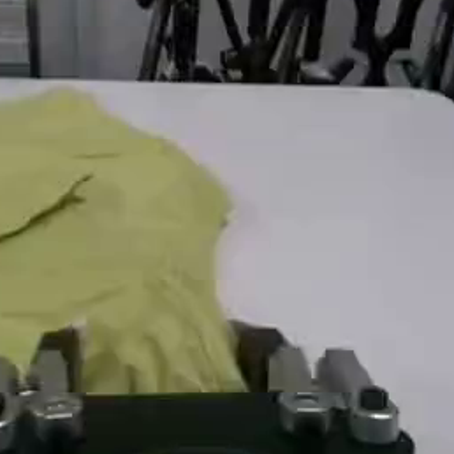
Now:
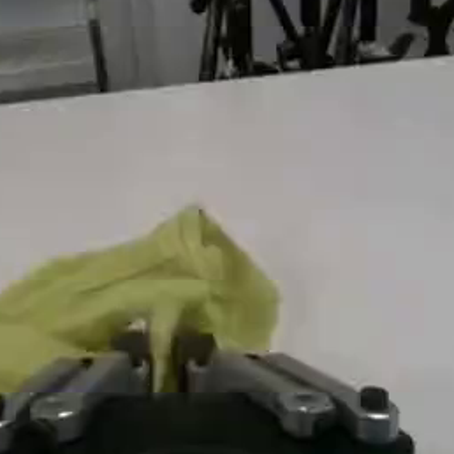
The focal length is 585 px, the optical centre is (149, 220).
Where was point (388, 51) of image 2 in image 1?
[329, 74]
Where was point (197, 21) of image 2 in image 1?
[143, 16]
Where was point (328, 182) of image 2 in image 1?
[256, 213]
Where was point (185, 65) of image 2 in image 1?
[125, 60]
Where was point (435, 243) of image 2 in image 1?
[365, 301]
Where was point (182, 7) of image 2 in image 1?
[128, 0]
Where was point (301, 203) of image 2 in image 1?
[224, 235]
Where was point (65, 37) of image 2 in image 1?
[0, 14]
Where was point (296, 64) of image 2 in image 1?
[239, 74]
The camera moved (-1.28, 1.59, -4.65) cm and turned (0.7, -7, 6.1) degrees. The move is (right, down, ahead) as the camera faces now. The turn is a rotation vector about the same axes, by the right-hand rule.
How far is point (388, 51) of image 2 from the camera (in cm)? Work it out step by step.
Same point in image 1: (329, 74)
Lens distortion: small
Corrected for the turn = (329, 74) rotated by (-0.7, 7, -6.1) degrees = (393, 52)
Parallax in x = 393 - 388 = 5 px, too small to triangulate
Depth by eye ≈ 122.8 cm
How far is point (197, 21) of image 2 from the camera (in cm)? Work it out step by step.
Same point in image 1: (143, 16)
Lens distortion: small
Corrected for the turn = (143, 16) rotated by (-0.7, 7, -6.1) degrees = (193, 21)
Parallax in x = 193 - 197 = -4 px, too small to triangulate
Depth by eye ≈ 152.0 cm
